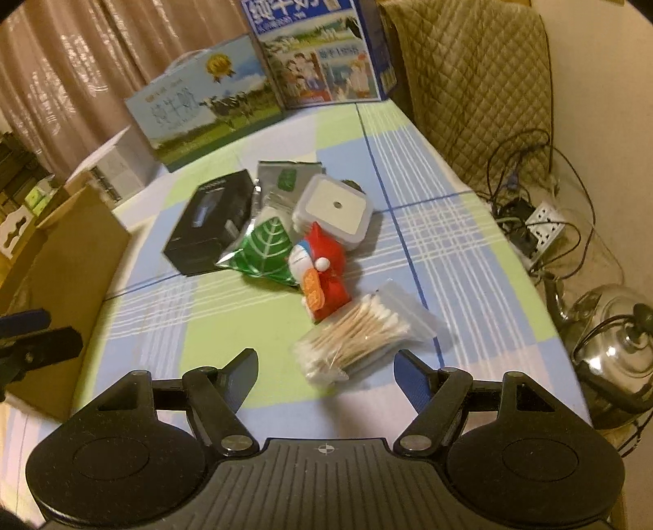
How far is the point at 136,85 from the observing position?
103.8cm

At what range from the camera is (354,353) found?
19.2cm

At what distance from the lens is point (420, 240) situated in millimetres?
265

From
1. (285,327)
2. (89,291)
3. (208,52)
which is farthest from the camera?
(208,52)

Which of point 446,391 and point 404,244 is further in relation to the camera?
point 404,244

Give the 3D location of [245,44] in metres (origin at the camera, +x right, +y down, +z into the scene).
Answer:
(-0.143, -0.423, 0.405)

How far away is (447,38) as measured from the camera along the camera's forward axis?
0.440 metres

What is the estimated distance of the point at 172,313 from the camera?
1.004 ft

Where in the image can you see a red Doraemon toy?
(323, 273)

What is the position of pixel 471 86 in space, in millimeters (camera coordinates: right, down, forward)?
(323, -435, 517)

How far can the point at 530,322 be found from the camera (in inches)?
7.34

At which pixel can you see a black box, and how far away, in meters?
[212, 222], 0.307 meters

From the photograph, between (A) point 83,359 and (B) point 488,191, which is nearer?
(A) point 83,359

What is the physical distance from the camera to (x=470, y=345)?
0.637ft

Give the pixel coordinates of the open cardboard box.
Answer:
(61, 245)

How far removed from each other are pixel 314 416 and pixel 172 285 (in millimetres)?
243

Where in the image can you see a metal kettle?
[612,355]

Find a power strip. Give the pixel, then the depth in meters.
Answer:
(547,228), 0.508 meters

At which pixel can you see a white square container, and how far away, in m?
(333, 206), 0.266 m

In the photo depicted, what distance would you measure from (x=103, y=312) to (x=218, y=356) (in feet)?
0.826

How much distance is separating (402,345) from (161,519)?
19.4 centimetres

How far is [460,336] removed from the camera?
0.658ft

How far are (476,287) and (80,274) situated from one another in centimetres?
48.0
